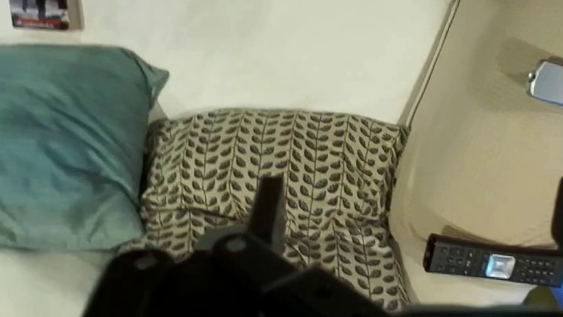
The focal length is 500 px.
The leaf-patterned pillow seen at <292, 162> appears at a camera distance of 30.1 in.
Comparing pixel <527, 267> and pixel <12, 68>, the more distant object is pixel <12, 68>.
As for the black remote seen at <497, 262> and pixel <56, 204>, the farther away is pixel <56, 204>.
The depth at the teal pillow seen at <30, 149> is 29.9 in.
The estimated depth of pixel <310, 141> from the camera is 31.0 in.
The nearer to the camera, of pixel <333, 304> and pixel <406, 160>, is pixel <333, 304>.
In the real scene, the black remote seen at <497, 262> and the leaf-patterned pillow seen at <292, 162> are separated by 12.6 in, point to point.
